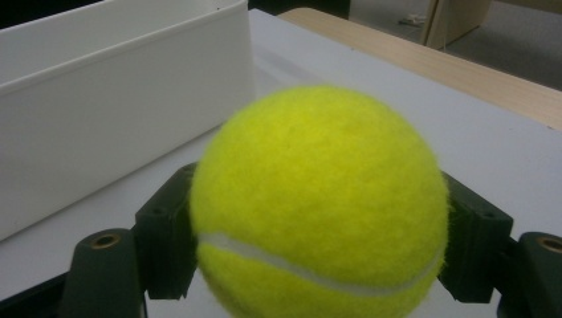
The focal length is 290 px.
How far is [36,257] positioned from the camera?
18.3 cm

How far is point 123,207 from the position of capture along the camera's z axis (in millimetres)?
205

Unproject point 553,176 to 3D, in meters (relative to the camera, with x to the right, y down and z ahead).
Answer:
(0.187, 0.012, 0.195)

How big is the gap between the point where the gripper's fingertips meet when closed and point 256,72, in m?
0.24

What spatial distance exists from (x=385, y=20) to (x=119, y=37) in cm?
217.4

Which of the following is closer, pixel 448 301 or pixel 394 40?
pixel 448 301

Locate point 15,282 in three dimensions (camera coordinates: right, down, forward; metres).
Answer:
(-0.160, 0.074, 0.173)

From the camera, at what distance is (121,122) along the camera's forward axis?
0.19 m

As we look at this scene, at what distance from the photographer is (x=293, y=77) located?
308mm

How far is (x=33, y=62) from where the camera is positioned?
21.8cm

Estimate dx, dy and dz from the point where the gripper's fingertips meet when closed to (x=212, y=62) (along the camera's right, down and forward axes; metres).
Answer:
(-0.059, -0.080, 0.101)

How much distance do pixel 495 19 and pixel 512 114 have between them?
2.20 m

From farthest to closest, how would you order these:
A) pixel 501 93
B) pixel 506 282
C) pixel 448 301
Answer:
pixel 501 93, pixel 448 301, pixel 506 282

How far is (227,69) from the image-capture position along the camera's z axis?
226mm

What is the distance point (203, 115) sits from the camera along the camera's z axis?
0.24m

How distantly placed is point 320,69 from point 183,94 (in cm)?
16.3

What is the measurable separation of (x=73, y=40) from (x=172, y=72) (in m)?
0.10

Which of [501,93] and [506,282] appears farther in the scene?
[501,93]

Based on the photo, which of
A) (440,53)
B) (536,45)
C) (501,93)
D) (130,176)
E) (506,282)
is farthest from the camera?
(536,45)

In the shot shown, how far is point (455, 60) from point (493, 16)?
2122mm

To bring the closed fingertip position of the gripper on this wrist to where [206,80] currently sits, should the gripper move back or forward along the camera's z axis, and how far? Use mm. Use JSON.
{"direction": "forward", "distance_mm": 106}

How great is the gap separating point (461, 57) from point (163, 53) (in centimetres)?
185.1

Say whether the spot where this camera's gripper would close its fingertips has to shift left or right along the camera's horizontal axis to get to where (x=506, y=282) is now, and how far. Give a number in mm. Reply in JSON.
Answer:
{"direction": "right", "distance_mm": 44}

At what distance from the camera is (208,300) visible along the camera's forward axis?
0.517 ft

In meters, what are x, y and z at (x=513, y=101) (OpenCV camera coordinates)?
(0.232, -0.058, 0.283)

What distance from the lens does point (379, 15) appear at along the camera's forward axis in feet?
6.90

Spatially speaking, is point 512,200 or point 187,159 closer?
point 512,200
